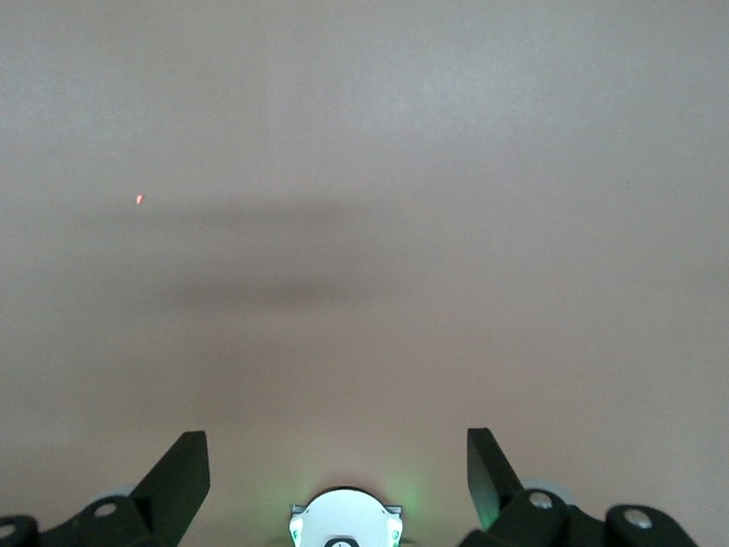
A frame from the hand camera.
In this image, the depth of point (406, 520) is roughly 29.3 in.
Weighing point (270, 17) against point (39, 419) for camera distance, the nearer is point (270, 17).
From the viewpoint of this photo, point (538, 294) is 24.5 in away.
